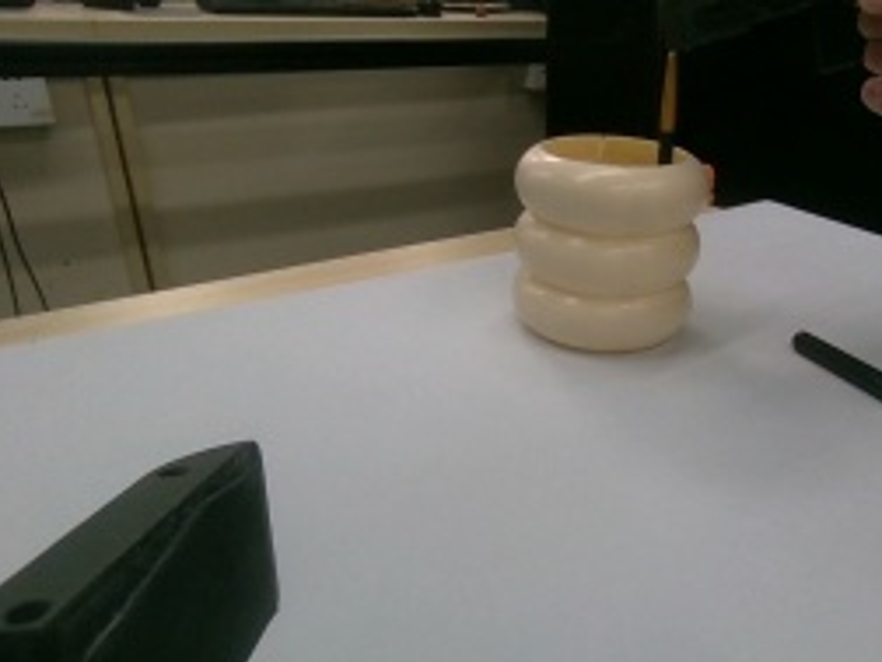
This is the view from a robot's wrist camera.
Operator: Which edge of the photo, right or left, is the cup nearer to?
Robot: right
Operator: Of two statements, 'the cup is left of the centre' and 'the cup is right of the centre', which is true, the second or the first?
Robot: the second
